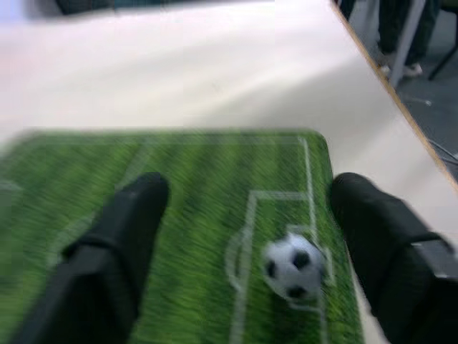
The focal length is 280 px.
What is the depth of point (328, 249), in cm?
12.2
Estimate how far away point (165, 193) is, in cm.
11.5
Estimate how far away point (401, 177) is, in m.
0.151
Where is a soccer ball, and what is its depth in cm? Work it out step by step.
Pixel: (293, 269)
Endpoints: (263, 272), (323, 262)
Size in pixels = sqrt((323 - 263)^2 + (272 - 262)^2) = 61 px
Physical size ≈ 2.2 cm
Distance from the camera = focal length * physical size / size in pixels = 280 * 2.2 / 61 = 10.1 cm
